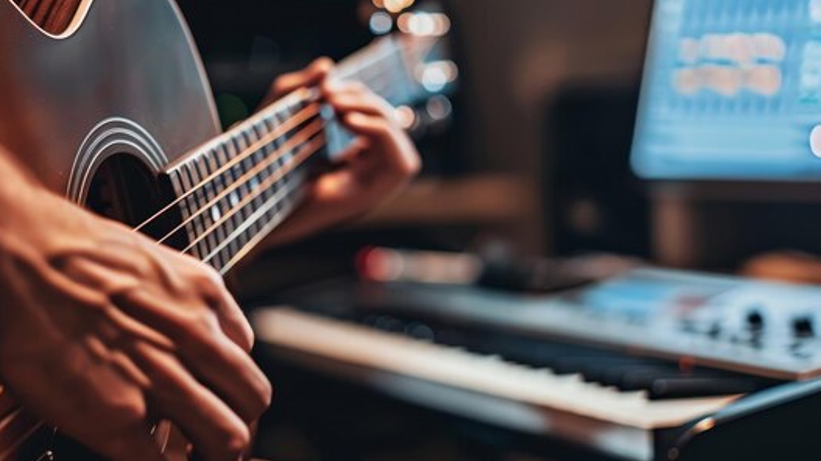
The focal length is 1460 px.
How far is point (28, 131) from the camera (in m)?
1.205
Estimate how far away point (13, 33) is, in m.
1.207
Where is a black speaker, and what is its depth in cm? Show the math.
Location: (594, 175)
Opposite edges: (586, 87), (600, 251)
Size in the image = sqrt((600 - 586)^2 + (251 - 87)^2) = 165 px
Physical size: about 27.0 cm
Depth = focal length * physical size / size in the image = 1460 * 27.0 / 165 = 238.9 cm
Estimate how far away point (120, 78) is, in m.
1.319
